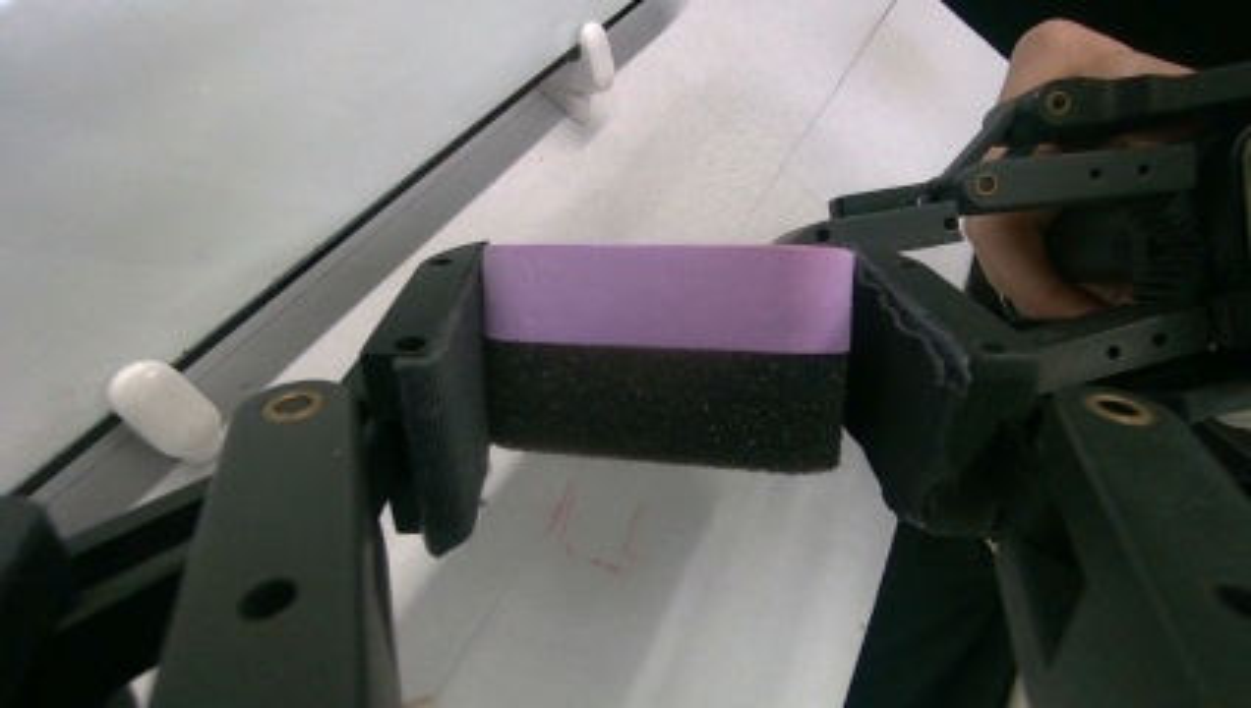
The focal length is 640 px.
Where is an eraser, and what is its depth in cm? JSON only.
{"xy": [665, 361], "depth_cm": 9.6}
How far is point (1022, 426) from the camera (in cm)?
7.8
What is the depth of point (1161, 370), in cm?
14.8
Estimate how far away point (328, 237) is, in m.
0.153
